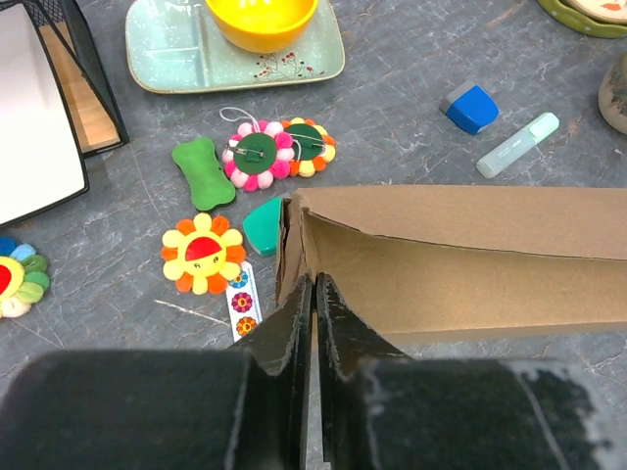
gripper tip distance to the small sticker strip at pixel (242, 301) (millimetres)	196
the highlighter at pixel (543, 126) distance along gripper axis (millimetres)	276
end effector tip to the paper box at pixel (434, 263) distance (millimetres)	61
the sunflower toy at pixel (24, 281) axial distance ahead of gripper (millimetres)	86
the yellow bowl at pixel (256, 33) offset from the jaw tips along pointing direction (millimetres)	290
the highlighter at pixel (543, 126) horizontal offset from tool tip (millimetres; count right as positive)	247
